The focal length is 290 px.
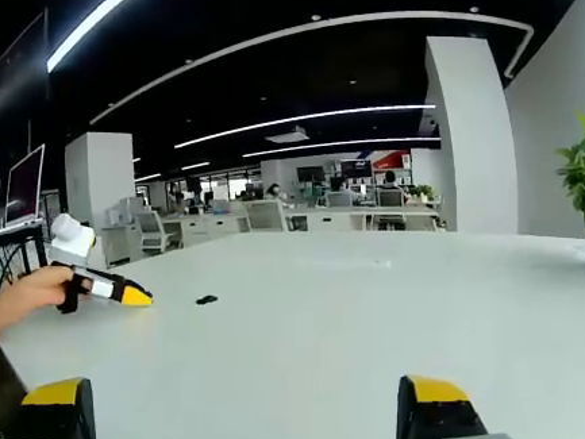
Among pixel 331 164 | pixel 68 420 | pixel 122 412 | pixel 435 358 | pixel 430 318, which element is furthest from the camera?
pixel 331 164

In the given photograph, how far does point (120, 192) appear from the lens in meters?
4.013

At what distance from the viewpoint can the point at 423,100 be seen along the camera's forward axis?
4361 mm

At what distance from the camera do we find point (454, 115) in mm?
2474

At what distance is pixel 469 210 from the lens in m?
2.554

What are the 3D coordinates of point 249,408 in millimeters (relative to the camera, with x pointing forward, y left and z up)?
(175, 28, -140)

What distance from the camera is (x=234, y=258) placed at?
2.397 ft

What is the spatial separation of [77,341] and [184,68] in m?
3.479

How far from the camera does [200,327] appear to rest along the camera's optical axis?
0.320 m

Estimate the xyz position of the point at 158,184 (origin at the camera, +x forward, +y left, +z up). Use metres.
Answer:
(4.789, 2.431, 0.706)

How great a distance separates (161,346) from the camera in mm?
268

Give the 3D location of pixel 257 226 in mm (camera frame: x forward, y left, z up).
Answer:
(2943, 366, -69)

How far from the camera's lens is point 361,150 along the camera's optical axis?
532.1 centimetres

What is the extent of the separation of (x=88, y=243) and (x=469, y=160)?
3118mm

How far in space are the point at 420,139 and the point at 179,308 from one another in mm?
5706

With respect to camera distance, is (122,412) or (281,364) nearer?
(122,412)

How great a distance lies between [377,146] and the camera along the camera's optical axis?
5.257 m

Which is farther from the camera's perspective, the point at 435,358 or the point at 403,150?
the point at 403,150

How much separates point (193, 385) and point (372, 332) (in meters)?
0.197

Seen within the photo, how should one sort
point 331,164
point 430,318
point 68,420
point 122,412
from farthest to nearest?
point 331,164 > point 430,318 > point 122,412 > point 68,420

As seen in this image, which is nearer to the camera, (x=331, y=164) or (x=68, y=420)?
(x=68, y=420)

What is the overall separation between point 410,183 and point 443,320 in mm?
5360

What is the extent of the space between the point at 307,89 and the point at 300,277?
4282 mm
